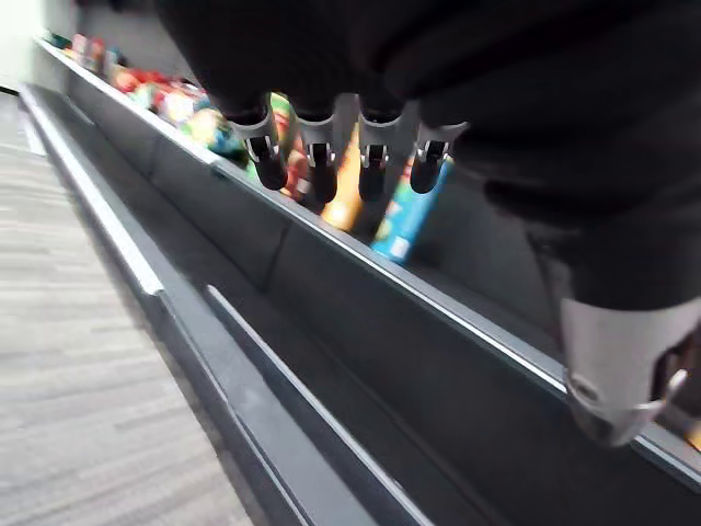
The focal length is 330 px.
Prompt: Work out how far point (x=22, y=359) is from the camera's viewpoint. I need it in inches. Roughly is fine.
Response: About 25 in from the camera.

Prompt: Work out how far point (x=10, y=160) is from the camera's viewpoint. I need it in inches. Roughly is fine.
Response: About 50 in from the camera.

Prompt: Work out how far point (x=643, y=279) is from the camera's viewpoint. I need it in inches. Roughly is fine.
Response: About 3 in from the camera.

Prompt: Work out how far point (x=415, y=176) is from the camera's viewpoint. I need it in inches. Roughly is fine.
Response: About 6 in from the camera.

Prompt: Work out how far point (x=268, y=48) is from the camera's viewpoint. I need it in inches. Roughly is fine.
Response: About 3 in from the camera.

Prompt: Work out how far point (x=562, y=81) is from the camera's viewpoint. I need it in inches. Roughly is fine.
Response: About 2 in from the camera.

